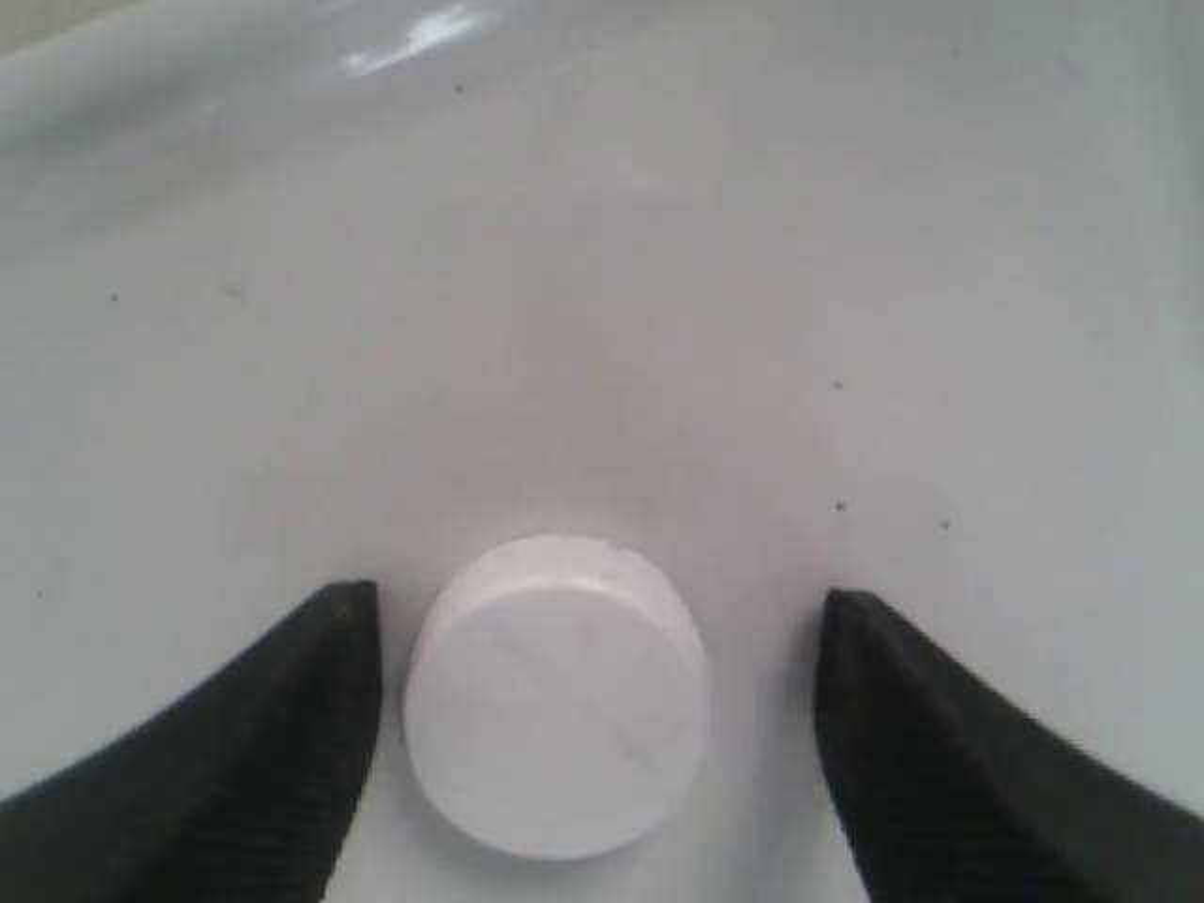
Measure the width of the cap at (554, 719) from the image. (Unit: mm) Around 36 mm
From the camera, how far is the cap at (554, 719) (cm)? Around 11.0 cm
